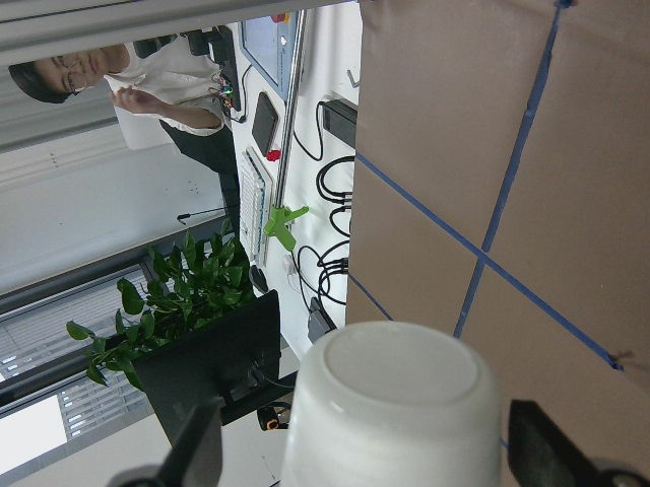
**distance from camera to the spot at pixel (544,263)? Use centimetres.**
44

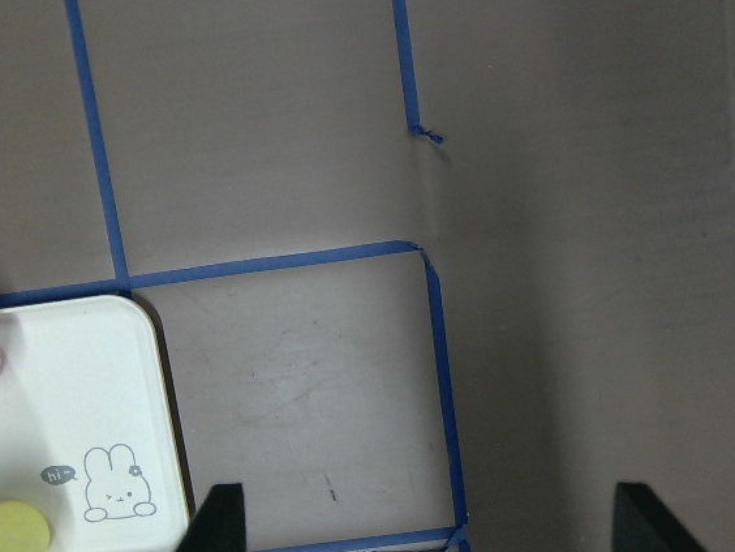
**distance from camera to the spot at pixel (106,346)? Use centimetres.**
48

